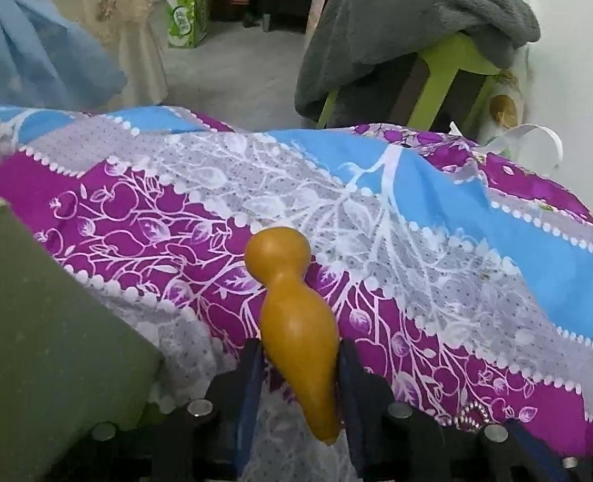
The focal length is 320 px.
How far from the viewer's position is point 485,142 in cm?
56.5

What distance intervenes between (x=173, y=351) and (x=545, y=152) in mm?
520

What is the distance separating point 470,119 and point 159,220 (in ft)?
2.28

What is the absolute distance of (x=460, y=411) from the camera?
13.2 cm

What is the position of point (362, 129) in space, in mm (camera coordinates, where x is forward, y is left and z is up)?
(317, -67, 116)

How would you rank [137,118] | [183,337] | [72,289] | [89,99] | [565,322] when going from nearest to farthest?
[72,289]
[183,337]
[565,322]
[137,118]
[89,99]

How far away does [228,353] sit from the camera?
119 mm

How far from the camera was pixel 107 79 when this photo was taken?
14.81 inches

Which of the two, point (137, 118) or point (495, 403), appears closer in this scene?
point (495, 403)

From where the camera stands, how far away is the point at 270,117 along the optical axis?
86.5 centimetres

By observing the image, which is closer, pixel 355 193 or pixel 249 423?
pixel 249 423

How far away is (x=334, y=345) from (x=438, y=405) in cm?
7.5

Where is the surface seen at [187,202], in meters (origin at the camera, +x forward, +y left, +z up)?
(0.154, 0.054, 0.019)

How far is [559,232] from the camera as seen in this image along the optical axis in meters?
0.17

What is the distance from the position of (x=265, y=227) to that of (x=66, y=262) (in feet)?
0.32

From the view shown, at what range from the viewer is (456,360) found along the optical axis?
14.6 centimetres

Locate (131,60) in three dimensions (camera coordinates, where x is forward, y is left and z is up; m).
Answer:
(0.524, 0.333, 0.376)

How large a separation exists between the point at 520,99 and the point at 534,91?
5.2cm

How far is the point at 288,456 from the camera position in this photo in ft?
0.35

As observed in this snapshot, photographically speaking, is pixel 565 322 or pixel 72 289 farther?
pixel 565 322

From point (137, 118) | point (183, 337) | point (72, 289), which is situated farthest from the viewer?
point (137, 118)

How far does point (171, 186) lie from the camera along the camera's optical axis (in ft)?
0.50

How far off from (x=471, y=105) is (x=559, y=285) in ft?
1.80
